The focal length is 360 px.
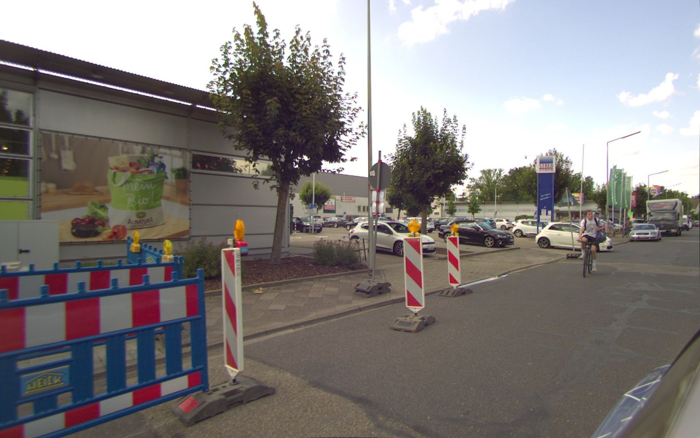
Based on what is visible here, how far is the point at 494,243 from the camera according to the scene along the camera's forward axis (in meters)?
21.3

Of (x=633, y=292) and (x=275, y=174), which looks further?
(x=275, y=174)

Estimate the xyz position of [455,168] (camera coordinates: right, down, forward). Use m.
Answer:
(5.15, -2.09, 16.99)

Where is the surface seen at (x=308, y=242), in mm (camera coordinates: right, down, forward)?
(-2090, 1558, 20801)

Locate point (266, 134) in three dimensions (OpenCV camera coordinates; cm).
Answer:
(-209, -206, 965)

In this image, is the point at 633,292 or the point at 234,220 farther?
the point at 234,220

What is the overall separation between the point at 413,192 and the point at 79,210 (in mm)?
13257

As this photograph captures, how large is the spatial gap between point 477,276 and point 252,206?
803 centimetres

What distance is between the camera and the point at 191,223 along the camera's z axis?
11.7 m

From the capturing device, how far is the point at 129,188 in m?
10.5

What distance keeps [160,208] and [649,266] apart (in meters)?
15.5

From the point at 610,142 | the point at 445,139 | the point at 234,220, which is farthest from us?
the point at 610,142

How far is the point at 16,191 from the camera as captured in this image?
8833mm

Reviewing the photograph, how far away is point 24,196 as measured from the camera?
8.87 m

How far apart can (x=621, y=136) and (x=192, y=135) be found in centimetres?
3591

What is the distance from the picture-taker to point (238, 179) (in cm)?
1293

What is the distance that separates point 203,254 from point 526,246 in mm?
18387

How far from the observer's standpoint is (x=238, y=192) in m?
12.9

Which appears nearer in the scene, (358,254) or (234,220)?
(358,254)

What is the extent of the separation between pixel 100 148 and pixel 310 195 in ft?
136

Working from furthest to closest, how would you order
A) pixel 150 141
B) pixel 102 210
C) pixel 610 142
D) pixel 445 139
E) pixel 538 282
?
pixel 610 142 → pixel 445 139 → pixel 150 141 → pixel 102 210 → pixel 538 282

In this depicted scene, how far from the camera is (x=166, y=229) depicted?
36.6ft

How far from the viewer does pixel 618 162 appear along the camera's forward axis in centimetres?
3645
